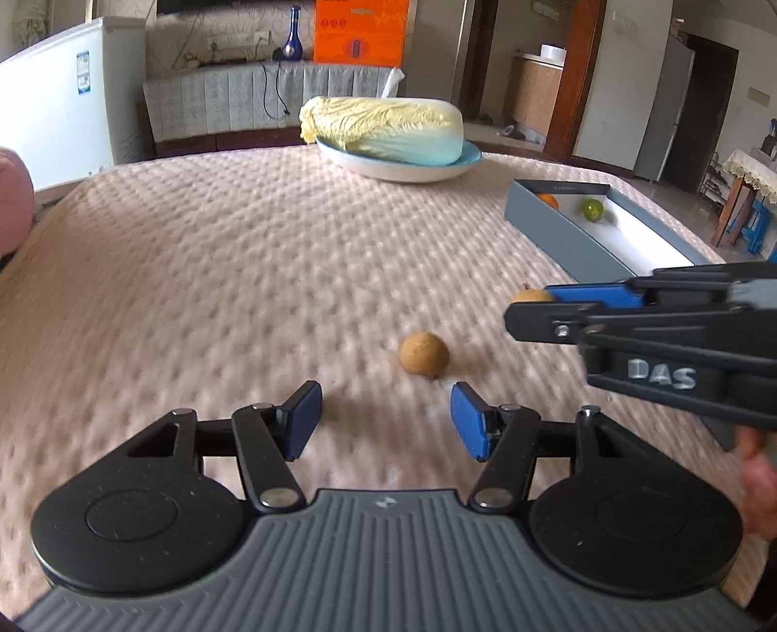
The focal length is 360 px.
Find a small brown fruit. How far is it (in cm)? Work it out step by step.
Position in the image: (425, 354)
Edges: (400, 349), (449, 359)
Size in pixels = sqrt((449 - 400)**2 + (359 - 349)**2) = 50 px
True size ~ 2.6 cm
Depth = focal length * true size / size in pixels = 360 * 2.6 / 50 = 18.7 cm
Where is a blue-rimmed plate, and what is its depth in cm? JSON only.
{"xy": [384, 169], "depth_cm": 35.1}
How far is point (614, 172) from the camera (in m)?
2.494
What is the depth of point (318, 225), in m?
0.292
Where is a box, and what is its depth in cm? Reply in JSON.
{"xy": [354, 31], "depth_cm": 125.7}
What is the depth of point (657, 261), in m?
0.328
